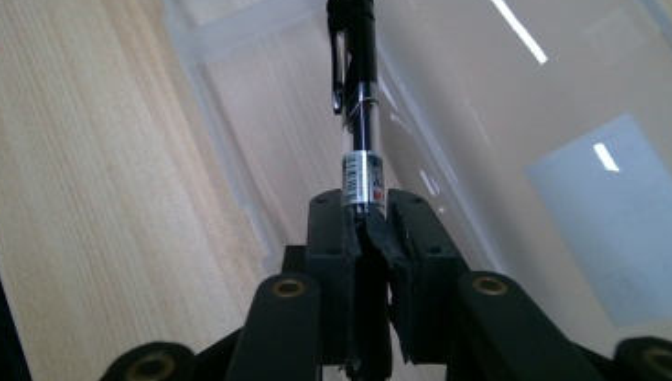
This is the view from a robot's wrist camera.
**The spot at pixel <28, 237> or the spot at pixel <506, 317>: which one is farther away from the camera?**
the spot at pixel <28, 237>

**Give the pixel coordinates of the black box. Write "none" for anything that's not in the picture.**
none

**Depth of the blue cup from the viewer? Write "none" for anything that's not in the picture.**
none

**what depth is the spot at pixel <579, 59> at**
about 17.1 centimetres

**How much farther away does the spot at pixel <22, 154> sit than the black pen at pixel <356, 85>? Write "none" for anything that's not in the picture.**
about 6.6 centimetres

